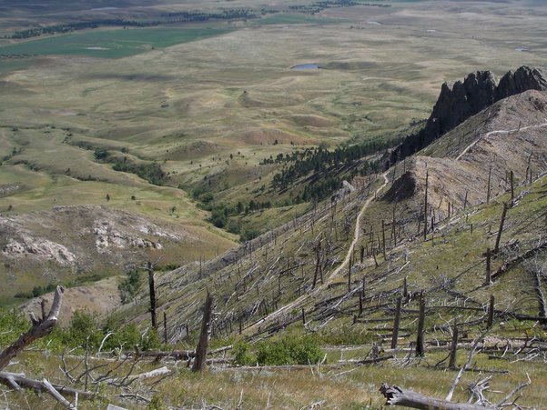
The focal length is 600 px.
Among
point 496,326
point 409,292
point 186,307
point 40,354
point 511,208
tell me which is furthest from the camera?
point 186,307

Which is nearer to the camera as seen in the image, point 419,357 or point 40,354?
point 40,354

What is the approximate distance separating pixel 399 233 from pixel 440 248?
12497 mm

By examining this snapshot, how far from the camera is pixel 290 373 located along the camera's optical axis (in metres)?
25.3

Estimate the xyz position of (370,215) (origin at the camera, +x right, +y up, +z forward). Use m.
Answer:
(12.10, -1.25, 74.17)

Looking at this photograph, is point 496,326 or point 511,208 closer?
point 496,326

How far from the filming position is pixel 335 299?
51327 mm

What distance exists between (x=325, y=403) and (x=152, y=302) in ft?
85.1

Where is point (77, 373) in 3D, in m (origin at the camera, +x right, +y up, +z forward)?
(-6.36, -5.49, 19.94)

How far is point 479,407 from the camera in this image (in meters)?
14.8

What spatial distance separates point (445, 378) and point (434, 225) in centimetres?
4017

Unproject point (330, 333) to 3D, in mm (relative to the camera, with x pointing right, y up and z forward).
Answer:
(4099, -9160, 42752)

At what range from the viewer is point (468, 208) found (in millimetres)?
67334

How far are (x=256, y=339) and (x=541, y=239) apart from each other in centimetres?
2440

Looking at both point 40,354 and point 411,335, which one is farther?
point 411,335

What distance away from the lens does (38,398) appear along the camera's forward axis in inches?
541

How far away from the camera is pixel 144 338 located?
39.7 meters

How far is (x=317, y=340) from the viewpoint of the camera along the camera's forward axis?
116 ft

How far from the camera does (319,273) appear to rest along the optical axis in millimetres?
62713

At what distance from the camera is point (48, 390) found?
13001mm

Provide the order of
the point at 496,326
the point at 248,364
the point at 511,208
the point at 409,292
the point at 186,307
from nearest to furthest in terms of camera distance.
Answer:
the point at 248,364, the point at 496,326, the point at 409,292, the point at 511,208, the point at 186,307

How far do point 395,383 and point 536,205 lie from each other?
129 feet

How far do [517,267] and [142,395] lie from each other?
36.2 meters
